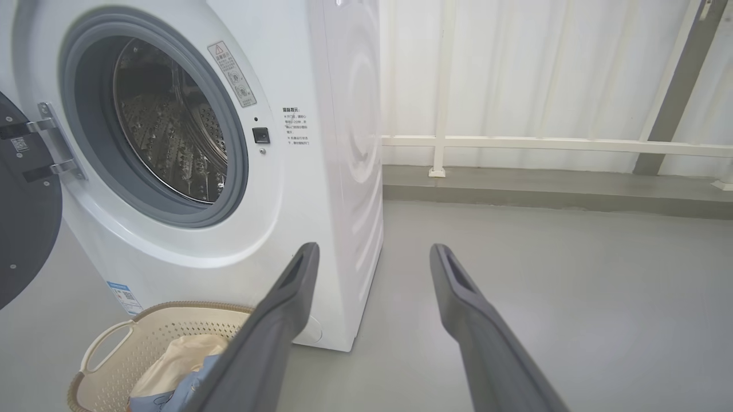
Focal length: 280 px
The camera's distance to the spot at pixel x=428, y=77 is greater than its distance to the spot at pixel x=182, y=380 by 67.5 cm.
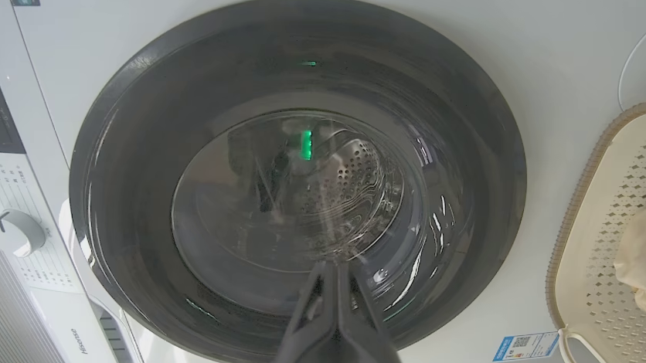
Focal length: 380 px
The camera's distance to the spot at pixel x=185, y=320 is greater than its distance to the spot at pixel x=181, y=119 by 11.7 cm.
